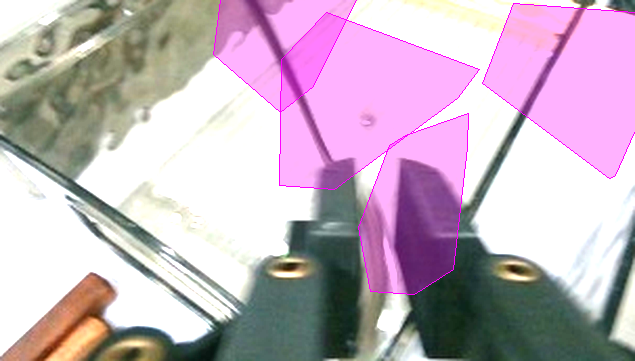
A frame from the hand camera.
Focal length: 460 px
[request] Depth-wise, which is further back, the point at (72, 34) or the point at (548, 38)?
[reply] the point at (548, 38)
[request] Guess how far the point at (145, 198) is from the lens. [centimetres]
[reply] 22.3 centimeters
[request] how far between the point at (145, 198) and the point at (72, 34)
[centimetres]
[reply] 8.0 centimeters
